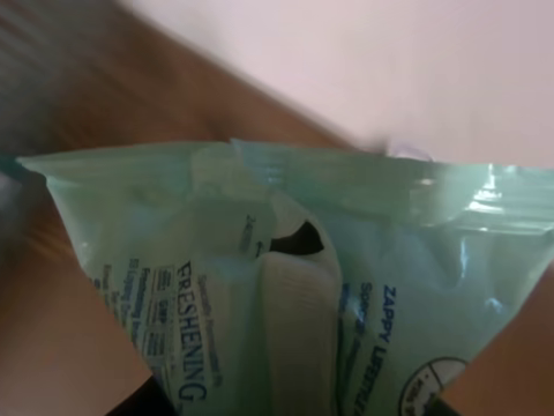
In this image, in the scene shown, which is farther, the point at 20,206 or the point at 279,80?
the point at 279,80

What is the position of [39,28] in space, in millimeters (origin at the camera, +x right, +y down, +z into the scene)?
(-307, -232, 485)

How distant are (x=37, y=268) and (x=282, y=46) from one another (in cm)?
39.7

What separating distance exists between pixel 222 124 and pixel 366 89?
21.1cm

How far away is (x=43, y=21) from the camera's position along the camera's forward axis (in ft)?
1.609

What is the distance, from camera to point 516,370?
60.7cm

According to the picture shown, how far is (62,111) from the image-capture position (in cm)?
45.9

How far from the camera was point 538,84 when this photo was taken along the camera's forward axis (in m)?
0.440

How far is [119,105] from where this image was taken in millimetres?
497

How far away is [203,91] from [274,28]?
0.141m

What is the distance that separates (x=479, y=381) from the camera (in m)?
0.568

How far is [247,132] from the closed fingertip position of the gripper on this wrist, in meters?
0.493

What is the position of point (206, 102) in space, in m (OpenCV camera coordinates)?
(-0.104, -0.156, 0.554)

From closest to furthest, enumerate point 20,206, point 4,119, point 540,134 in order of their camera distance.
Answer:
point 20,206 → point 4,119 → point 540,134

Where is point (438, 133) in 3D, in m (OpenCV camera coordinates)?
(0.234, -0.108, 0.540)

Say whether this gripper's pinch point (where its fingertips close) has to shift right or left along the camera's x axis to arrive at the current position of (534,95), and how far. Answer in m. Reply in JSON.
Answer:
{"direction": "right", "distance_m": 0.316}

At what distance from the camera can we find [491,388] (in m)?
0.572

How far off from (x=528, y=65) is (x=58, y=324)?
587mm

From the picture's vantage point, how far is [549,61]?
1.367 ft

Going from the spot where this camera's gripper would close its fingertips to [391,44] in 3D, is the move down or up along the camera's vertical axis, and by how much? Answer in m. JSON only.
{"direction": "up", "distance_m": 0.235}

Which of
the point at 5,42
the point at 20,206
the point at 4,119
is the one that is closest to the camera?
the point at 20,206

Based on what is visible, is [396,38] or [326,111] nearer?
[396,38]

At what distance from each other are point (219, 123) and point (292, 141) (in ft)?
0.388

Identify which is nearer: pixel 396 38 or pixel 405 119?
pixel 396 38

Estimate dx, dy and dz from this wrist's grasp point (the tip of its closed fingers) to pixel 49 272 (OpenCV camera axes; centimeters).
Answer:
(-24.0, 3.3, 29.9)

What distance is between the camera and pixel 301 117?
59.8 cm

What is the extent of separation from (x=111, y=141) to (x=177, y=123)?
9.2cm
